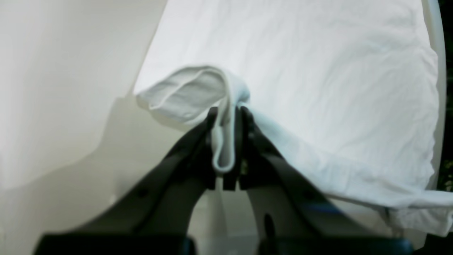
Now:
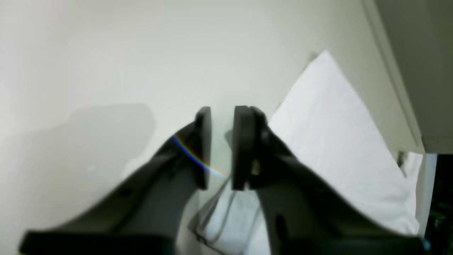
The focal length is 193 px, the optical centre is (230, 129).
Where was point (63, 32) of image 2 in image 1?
out of view
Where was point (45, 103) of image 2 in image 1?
out of view
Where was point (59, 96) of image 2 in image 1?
out of view
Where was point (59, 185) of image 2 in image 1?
out of view
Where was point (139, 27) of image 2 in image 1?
out of view
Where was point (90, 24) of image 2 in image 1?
out of view
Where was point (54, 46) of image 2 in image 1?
out of view
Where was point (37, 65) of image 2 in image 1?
out of view
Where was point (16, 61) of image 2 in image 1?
out of view
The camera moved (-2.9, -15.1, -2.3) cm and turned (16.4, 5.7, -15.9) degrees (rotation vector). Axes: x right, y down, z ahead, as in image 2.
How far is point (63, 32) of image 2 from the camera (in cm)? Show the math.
Same point in image 1: out of view, so can't triangulate
Depth by eye ~ 15.1 cm
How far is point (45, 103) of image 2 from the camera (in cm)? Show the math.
Same point in image 1: out of view, so can't triangulate
Depth by eye ~ 14.4 cm
